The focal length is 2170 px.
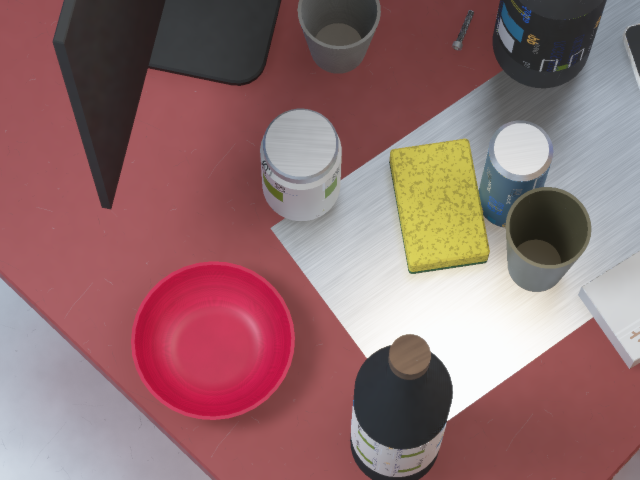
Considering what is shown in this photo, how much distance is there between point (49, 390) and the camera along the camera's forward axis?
2499 millimetres

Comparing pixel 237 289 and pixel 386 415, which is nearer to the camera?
pixel 386 415

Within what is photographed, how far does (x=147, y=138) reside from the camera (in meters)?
1.921

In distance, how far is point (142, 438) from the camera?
2483 mm

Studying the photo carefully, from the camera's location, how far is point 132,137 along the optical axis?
75.65 inches

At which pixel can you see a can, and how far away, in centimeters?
(513,167), 177.2 centimeters

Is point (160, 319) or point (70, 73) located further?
point (160, 319)

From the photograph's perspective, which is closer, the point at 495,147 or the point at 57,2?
the point at 495,147

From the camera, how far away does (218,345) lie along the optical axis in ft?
6.106

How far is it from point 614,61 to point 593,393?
0.306m

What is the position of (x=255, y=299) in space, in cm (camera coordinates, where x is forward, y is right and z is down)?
(186.1, -5.5, 5.1)

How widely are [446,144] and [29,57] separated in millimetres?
382

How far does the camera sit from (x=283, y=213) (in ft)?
6.180

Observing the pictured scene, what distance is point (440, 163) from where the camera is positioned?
1.886 meters

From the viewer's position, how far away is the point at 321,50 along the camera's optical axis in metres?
1.876

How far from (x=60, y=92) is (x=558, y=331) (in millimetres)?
489

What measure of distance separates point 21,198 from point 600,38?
1.758 feet

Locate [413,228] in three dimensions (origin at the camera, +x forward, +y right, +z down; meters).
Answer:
(1.868, 0.080, -0.010)

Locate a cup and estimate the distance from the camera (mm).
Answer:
[545,237], 1882 mm
